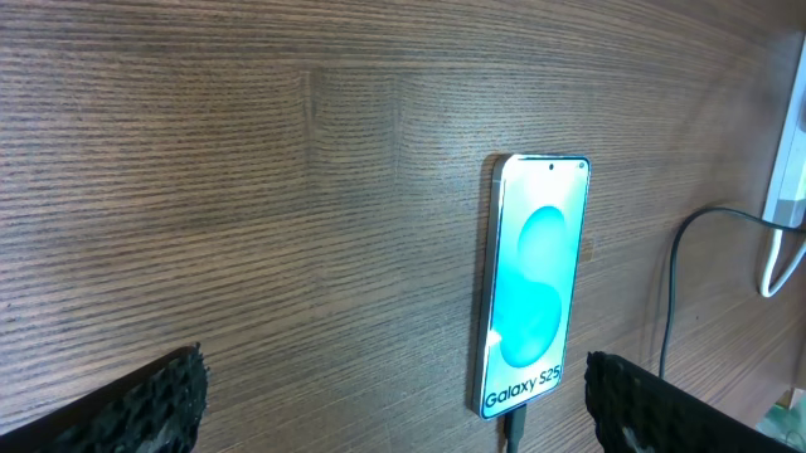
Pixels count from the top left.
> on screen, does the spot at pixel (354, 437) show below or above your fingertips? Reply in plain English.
In the camera image, the spot at pixel (354, 437) is below the fingertips.
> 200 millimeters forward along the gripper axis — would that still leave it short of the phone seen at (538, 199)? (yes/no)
no
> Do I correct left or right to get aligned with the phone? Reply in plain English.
right
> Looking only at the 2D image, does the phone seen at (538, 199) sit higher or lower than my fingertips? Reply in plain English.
In the 2D image, the phone seen at (538, 199) appears higher than the fingertips.
